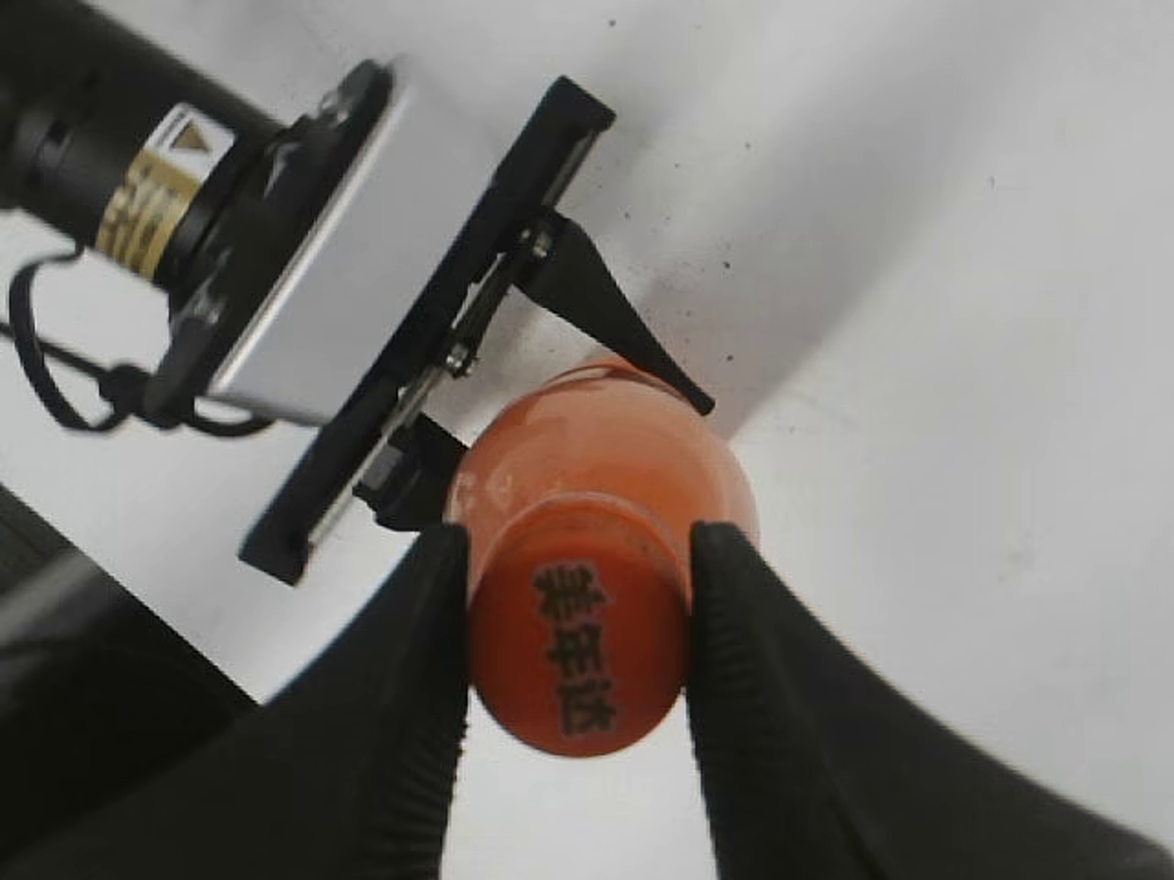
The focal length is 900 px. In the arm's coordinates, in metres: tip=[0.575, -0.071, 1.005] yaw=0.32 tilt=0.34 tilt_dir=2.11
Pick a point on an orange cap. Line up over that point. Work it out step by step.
Orange cap: pixel (573, 633)
Spot straight below the gripper: (582, 595)
Error right in the image ≈ 0.000 m
Error up in the image ≈ -0.001 m
Image right, in the arm's axes = (cos(yaw), sin(yaw)) = (cos(0.32), sin(0.32)) = (0.949, 0.315)
Image up, in the arm's axes = (-sin(yaw), cos(yaw)) = (-0.315, 0.949)
Move = error right · image right + error up · image up = 0.000 · (0.949, 0.315) + (-0.001) · (-0.315, 0.949) = (0.000, -0.001) m
Target = tip + move = (0.575, -0.071) + (0.000, -0.001) = (0.575, -0.072) m
Length of the move = √(0.000² + (-0.001)²) = 0.001 m
Lined up already (within 0.02 m)? 0.001 < 0.02, so yes
